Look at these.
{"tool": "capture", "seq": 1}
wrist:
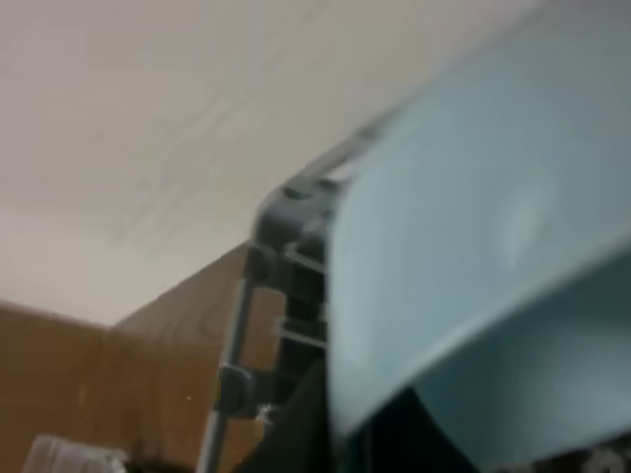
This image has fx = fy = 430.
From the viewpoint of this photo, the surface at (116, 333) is 111.7cm away.
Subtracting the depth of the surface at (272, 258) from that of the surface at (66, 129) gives 10.3cm.
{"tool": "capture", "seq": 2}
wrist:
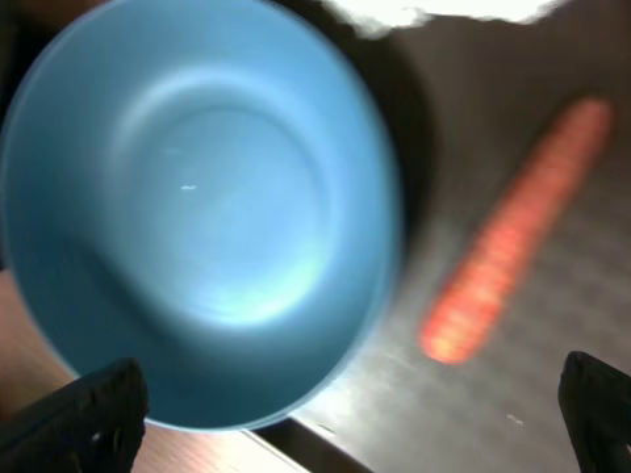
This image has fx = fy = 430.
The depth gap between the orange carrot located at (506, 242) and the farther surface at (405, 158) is 3.0cm.
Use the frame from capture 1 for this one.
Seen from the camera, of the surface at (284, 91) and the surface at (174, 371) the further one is the surface at (174, 371).
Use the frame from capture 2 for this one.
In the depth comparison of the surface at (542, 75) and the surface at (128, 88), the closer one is the surface at (542, 75).
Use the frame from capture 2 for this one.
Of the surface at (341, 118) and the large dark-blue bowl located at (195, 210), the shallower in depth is the surface at (341, 118).
